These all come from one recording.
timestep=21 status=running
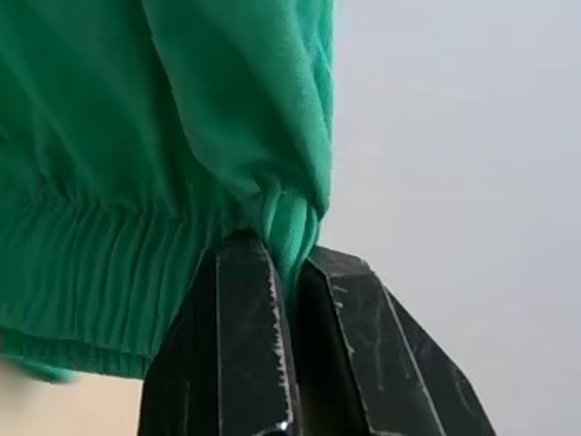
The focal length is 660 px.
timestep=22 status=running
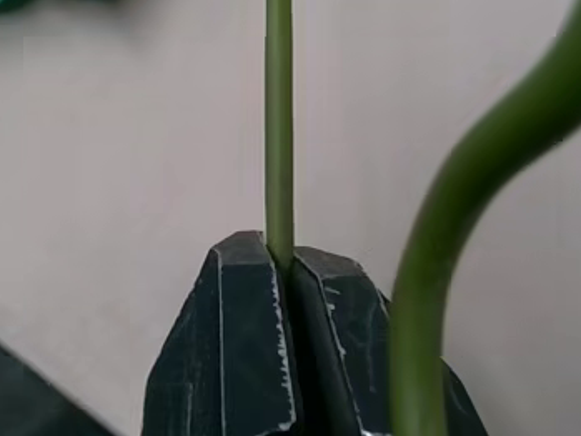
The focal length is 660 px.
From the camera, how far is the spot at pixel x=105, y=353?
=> Estimated at 16.4 cm.
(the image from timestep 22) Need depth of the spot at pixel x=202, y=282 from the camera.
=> It's 7.5 cm away.
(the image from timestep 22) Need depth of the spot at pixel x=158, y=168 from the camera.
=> Close to 17.3 cm.
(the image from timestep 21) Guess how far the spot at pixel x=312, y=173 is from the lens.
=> 9.1 cm from the camera.
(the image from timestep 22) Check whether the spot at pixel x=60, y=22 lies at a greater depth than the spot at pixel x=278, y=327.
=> Yep
